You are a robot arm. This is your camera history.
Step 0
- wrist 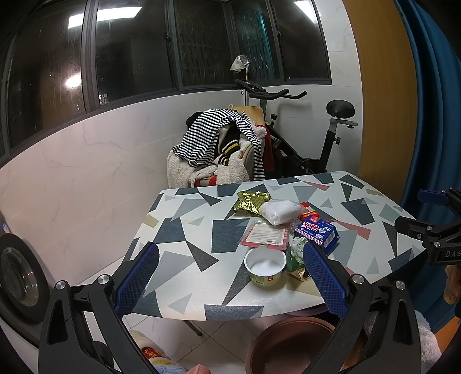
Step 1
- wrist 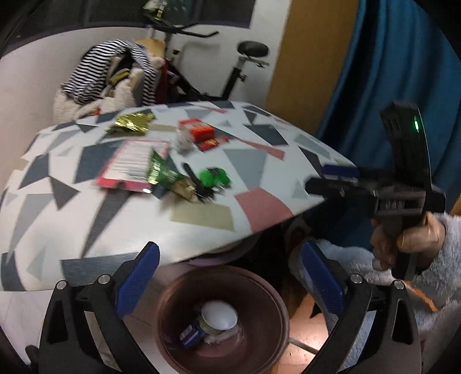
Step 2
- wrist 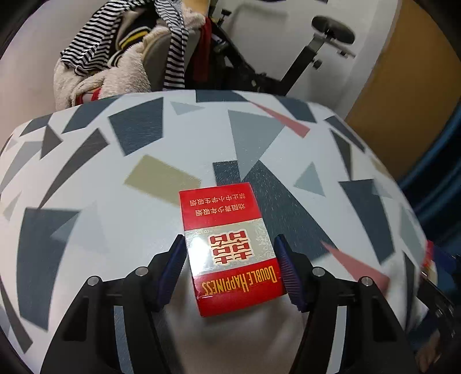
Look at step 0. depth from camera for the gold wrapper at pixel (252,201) Approximately 600 mm
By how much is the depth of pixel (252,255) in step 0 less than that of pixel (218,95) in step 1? 934 mm
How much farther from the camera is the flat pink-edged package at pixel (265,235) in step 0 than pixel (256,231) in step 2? 322 mm
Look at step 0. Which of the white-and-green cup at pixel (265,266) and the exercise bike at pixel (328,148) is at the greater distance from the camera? The exercise bike
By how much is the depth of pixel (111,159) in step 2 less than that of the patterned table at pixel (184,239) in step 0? 325 mm
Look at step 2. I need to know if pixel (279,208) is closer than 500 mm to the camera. Yes
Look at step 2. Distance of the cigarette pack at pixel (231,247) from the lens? Approximately 104 mm
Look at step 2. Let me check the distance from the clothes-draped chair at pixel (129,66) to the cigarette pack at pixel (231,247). Approximately 498 mm
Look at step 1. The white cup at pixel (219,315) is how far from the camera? Approximately 340 mm
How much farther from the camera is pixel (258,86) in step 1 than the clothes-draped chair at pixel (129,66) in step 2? 865 mm
